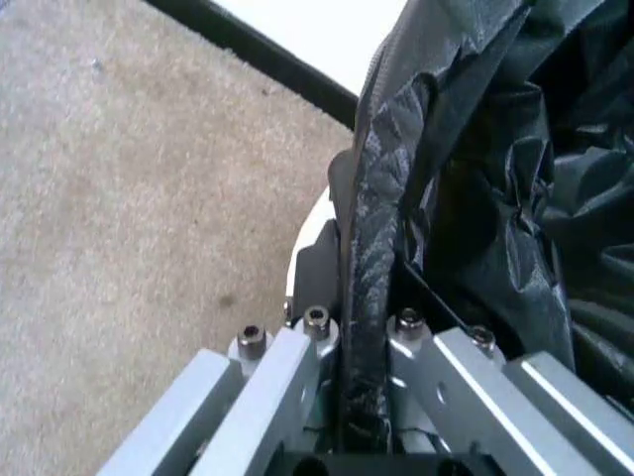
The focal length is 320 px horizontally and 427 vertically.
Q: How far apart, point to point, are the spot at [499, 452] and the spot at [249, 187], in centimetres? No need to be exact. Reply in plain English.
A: In the real scene, the spot at [499, 452] and the spot at [249, 187] are separated by 44 centimetres, point to point.
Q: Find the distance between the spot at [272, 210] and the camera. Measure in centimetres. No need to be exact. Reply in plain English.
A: Looking through the camera, the spot at [272, 210] is about 48 centimetres away.
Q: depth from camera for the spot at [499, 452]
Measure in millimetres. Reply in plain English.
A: Looking through the camera, the spot at [499, 452] is about 60 millimetres away.
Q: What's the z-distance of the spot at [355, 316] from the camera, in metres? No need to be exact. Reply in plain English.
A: The z-distance from the camera to the spot at [355, 316] is 0.09 metres.
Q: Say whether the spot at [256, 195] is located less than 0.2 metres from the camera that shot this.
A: No
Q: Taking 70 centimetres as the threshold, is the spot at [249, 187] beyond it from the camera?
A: No
